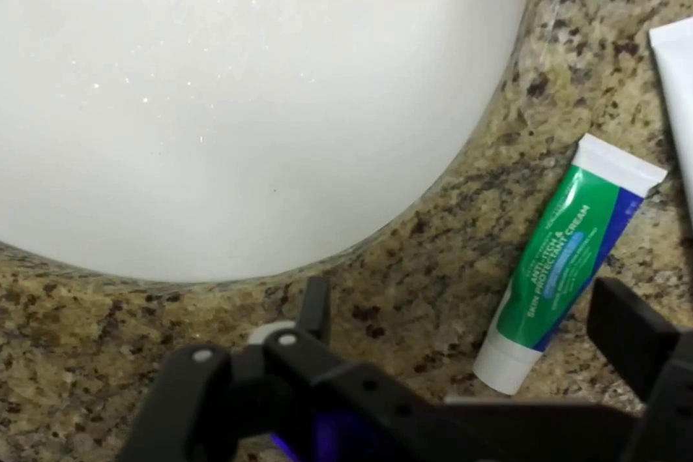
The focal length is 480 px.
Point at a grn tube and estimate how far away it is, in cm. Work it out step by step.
Location: (606, 184)
Opposite edges: (474, 372), (626, 152)
Size in the image = sqrt((626 - 474)^2 + (372 - 152)^2) = 267 px
Actual size: about 11.4 cm
Distance from the camera = focal length * actual size / size in the image = 480 * 11.4 / 267 = 20.5 cm
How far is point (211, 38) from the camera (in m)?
0.196
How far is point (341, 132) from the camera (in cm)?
20.7
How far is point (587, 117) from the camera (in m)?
0.196
